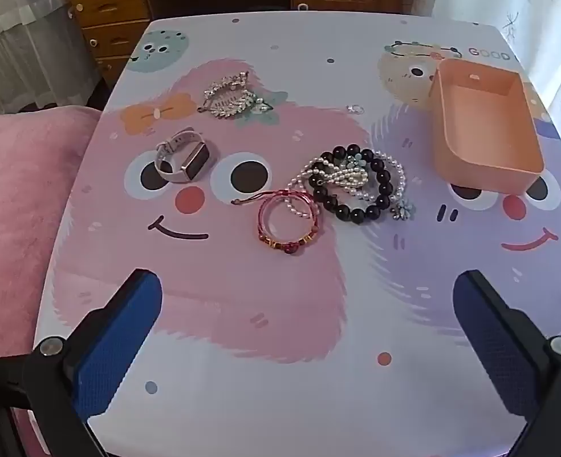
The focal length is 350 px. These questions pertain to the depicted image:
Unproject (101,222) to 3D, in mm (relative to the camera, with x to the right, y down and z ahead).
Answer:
(-215, 1, 385)

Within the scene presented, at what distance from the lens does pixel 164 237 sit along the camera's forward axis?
371 mm

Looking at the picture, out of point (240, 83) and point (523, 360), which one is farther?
point (240, 83)

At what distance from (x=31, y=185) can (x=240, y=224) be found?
53.1 cm

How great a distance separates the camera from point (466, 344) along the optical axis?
0.977 feet

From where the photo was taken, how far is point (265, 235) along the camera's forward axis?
35.9cm

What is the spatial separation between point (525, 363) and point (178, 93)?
1.647 ft

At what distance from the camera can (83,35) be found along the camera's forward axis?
1.10 metres

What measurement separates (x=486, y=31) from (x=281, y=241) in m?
0.56

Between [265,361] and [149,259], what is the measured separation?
161 millimetres

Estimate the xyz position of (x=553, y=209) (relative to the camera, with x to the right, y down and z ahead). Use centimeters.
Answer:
(34.0, -0.8, 34.3)

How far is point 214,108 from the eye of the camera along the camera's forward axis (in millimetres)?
435

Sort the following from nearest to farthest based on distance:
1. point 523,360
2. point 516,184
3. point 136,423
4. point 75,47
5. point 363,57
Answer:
point 523,360, point 136,423, point 516,184, point 363,57, point 75,47

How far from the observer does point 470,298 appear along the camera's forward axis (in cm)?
10.3

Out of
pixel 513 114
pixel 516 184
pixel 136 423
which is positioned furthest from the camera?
pixel 513 114

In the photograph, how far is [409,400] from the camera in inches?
11.16

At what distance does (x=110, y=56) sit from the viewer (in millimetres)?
1198

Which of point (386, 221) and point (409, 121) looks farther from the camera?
point (409, 121)

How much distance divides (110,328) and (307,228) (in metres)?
0.29

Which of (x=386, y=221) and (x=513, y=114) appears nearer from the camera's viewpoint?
(x=386, y=221)

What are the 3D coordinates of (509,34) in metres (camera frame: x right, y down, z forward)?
(0.425, -0.341, 0.470)

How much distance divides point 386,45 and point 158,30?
1.352 ft

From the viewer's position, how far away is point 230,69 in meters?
0.48
